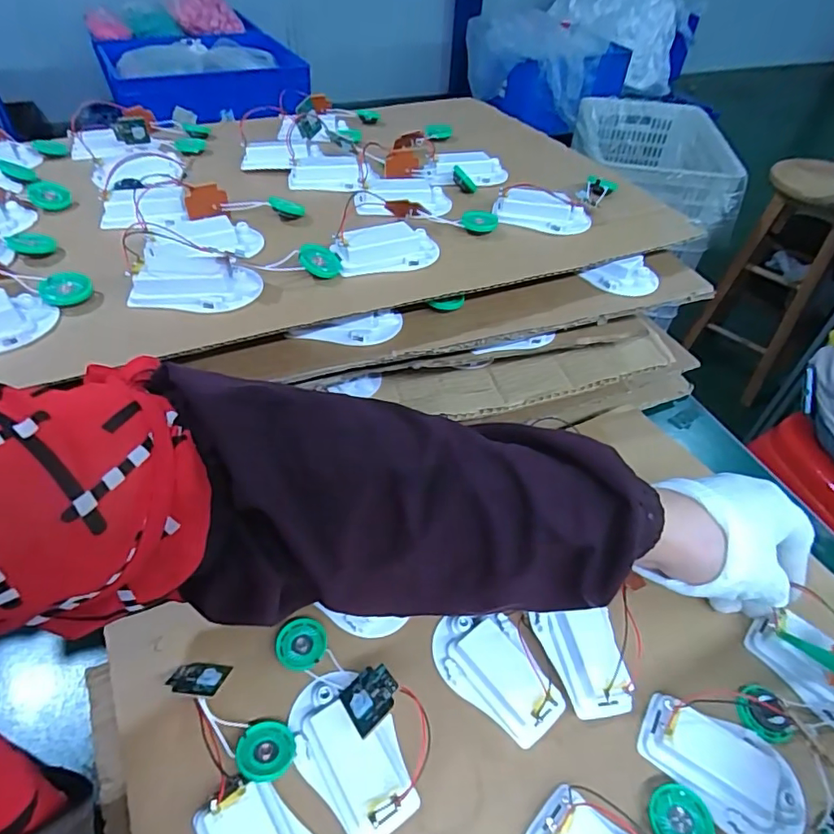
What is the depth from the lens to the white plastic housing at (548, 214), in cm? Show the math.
Opposite edges: (494, 203), (591, 223)
Real span across the line of sight ≈ 8.0 cm
Apparent span = √((591 - 494)² + (223 - 203)²) = 99 px
Focal length ≈ 540 px
Depth = focal length · real span / apparent span = 540 · 8.0 / 99 = 43.6 cm
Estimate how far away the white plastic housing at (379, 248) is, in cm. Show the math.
Opposite edges: (337, 255), (435, 242)
Real span across the line of sight ≈ 7.0 cm
Apparent span = √((435 - 337)² + (255 - 242)²) = 99 px
Depth = focal length · real span / apparent span = 540 · 7.0 / 99 = 38.2 cm
